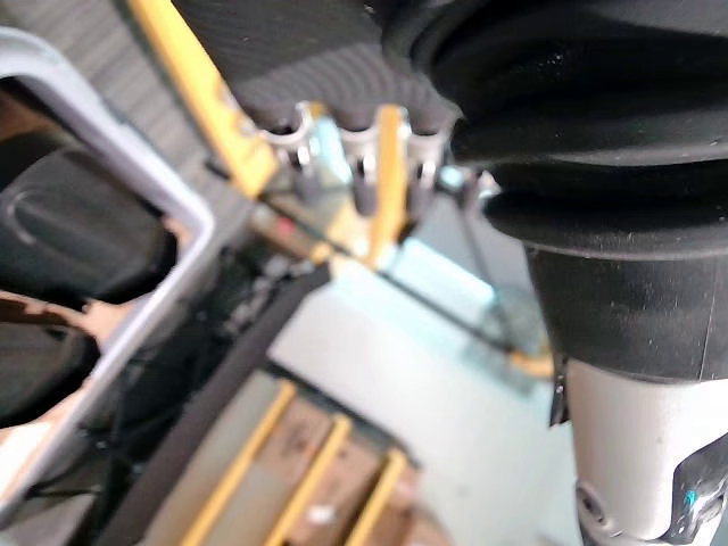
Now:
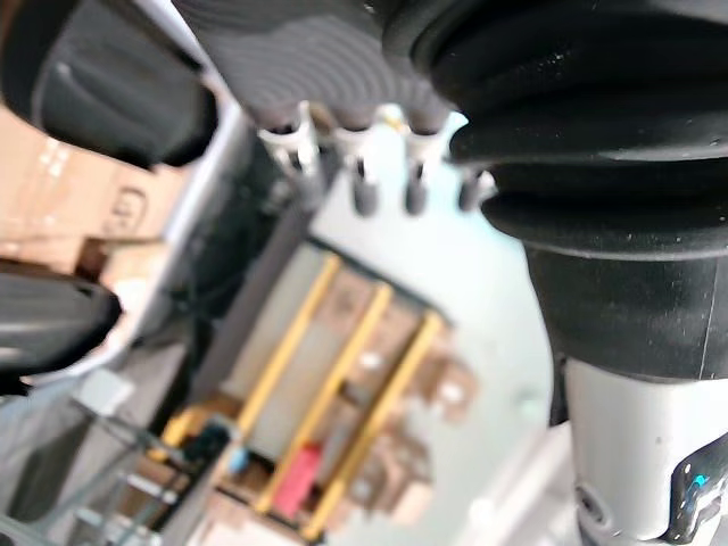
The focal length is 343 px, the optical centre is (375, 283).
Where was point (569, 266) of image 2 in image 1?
on the gripper
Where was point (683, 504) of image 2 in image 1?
moved
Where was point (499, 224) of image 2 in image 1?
on the gripper
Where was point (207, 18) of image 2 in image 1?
on the gripper
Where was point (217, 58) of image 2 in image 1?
on the gripper
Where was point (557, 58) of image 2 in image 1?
on the gripper
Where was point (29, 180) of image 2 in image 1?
out of view
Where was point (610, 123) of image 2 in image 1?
on the gripper
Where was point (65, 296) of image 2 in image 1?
out of view
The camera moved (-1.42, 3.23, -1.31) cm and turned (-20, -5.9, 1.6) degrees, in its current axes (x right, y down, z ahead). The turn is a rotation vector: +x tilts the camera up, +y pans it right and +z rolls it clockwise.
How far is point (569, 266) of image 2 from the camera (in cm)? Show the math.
Match in image 1: it moves with the camera, so can't triangulate
Depth ≈ 6.7 cm
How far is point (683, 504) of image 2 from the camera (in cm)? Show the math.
Match in image 1: it moved, so can't triangulate
Depth ≈ 8.4 cm
